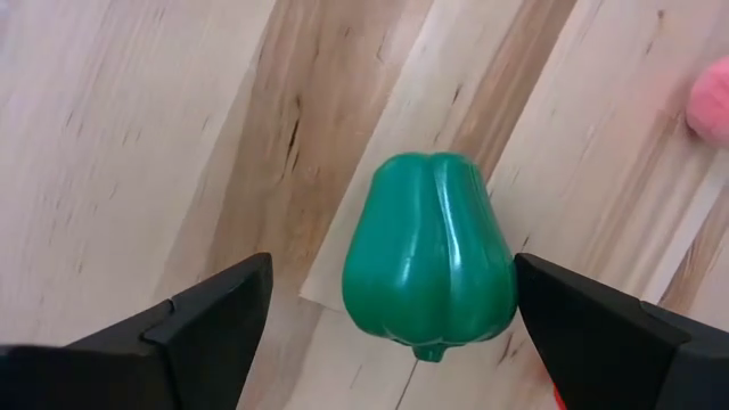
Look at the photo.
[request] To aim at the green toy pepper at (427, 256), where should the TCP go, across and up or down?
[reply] right by 0.2 inches, then up by 0.5 inches
